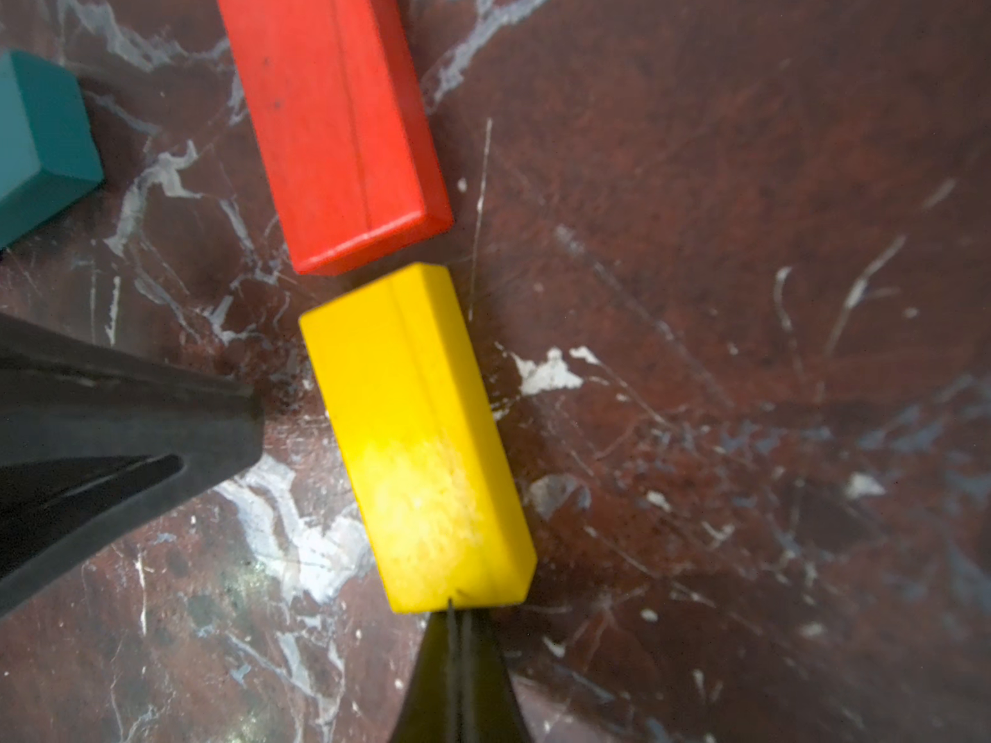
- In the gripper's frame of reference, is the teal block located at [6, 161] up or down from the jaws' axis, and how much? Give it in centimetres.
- Move 8.1 cm up.
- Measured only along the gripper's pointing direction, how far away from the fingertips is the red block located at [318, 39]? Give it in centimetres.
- Looks like 2.7 cm.
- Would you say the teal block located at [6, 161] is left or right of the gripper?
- left
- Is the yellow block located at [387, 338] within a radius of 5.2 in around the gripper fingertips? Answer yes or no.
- yes
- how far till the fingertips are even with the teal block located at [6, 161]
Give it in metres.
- 0.056 m from the fingertips.
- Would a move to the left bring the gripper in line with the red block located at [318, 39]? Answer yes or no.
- yes
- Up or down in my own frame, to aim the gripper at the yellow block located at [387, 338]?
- Move the gripper up.
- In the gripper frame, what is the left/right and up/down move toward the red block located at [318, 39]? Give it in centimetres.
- Move the gripper 2.5 cm left and 10.1 cm up.
